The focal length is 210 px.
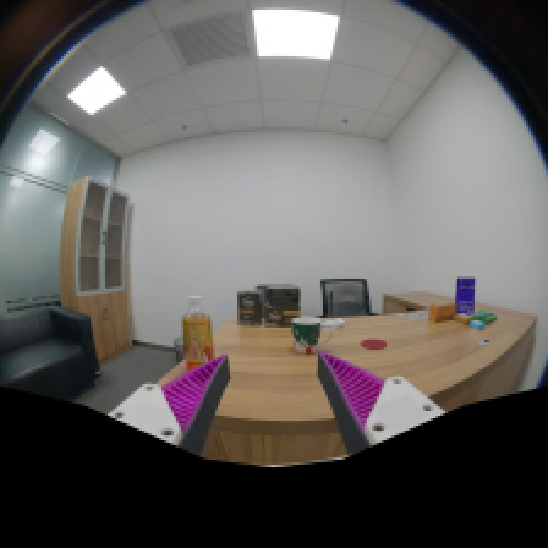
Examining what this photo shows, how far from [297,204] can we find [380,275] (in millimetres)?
1154

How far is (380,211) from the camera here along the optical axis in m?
2.082

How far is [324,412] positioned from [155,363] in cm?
210.9

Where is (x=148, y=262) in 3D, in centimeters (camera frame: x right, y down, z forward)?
(-143.0, -11.0, 209.6)

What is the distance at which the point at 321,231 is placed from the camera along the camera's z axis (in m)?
2.086

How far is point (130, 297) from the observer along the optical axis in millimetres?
2103

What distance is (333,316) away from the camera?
159.5 centimetres

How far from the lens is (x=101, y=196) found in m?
1.513

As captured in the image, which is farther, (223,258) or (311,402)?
(223,258)

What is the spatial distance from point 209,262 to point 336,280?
1.245 metres

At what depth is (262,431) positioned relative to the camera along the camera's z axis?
0.912 feet

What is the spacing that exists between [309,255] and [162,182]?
6.131ft

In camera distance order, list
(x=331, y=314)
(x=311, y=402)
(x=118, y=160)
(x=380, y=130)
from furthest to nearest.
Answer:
(x=118, y=160) > (x=380, y=130) > (x=331, y=314) > (x=311, y=402)

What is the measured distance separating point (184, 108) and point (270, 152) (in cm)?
107.6

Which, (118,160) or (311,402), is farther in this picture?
(118,160)

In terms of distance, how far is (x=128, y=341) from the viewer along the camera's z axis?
79.71 inches

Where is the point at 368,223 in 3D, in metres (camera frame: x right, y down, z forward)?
(0.987, -0.521, 2.085)

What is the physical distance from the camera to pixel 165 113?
1471 millimetres

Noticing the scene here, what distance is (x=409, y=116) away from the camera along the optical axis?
1376mm

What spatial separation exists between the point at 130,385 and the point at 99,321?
2.575 feet

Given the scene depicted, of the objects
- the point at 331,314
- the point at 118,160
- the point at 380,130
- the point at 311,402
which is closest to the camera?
the point at 311,402

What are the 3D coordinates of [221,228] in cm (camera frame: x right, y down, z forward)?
(-54.5, -44.5, 208.6)

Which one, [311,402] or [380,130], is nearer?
[311,402]
